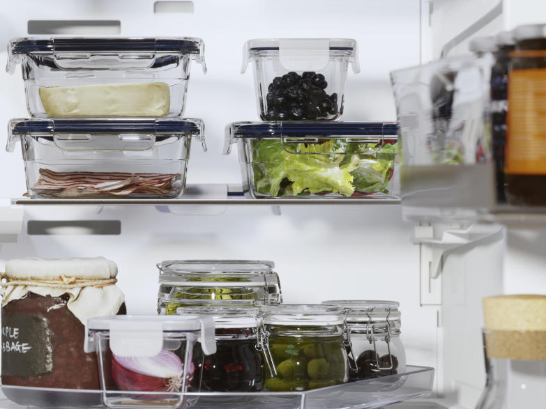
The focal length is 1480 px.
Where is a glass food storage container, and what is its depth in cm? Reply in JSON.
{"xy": [105, 76], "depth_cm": 135.1}
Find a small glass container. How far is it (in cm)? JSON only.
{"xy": [105, 157], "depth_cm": 135.2}
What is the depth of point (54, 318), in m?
1.295
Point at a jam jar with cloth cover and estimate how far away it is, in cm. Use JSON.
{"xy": [54, 318], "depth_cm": 129.5}
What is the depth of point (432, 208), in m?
0.870
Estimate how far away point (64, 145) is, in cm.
134.5
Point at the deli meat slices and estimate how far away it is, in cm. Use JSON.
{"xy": [104, 182], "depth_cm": 135.5}
